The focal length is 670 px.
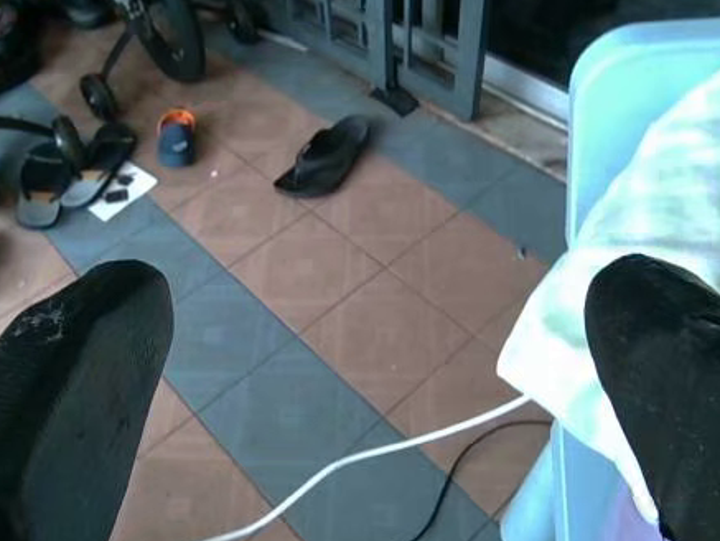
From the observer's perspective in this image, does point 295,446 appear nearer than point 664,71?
No

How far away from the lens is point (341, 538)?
2.696 ft

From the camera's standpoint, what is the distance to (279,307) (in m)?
1.012

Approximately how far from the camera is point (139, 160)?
121.5 cm

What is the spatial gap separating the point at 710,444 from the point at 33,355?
0.072m

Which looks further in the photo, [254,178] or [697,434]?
[254,178]

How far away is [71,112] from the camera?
1304mm

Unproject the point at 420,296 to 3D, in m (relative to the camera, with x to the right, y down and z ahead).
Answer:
(0.091, 0.038, 1.012)

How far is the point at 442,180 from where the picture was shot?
114.8 cm

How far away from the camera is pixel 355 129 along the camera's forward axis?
46.84 inches

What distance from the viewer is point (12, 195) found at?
3.887ft

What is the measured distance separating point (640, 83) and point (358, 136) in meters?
0.861

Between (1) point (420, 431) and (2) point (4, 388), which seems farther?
(1) point (420, 431)

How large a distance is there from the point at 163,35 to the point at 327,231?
593 mm

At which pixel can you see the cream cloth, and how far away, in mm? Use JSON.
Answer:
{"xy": [668, 193], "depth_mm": 297}

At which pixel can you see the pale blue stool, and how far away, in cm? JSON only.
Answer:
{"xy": [602, 78], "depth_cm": 35.3}

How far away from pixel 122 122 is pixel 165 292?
4.208ft

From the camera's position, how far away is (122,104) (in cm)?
131.2

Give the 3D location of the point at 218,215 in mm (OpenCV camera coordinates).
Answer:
(-242, -94, 1124)
